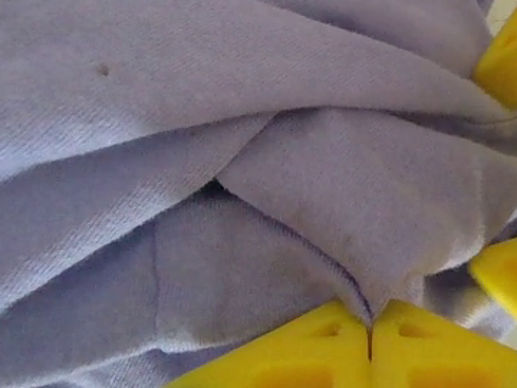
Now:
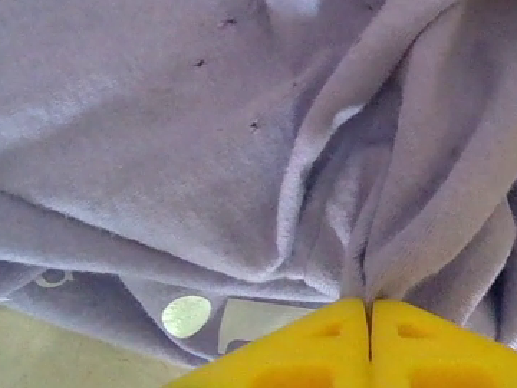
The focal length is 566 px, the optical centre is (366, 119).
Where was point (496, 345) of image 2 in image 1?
on the gripper
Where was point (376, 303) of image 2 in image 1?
moved
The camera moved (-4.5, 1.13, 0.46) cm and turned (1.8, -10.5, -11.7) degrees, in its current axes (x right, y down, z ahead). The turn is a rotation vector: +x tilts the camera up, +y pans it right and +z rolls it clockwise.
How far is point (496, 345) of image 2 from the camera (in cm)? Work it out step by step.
In image 1: it moves with the camera, so can't triangulate
Depth: about 7.4 cm
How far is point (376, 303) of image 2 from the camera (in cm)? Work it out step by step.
In image 1: it moved, so can't triangulate
Depth: about 8.7 cm
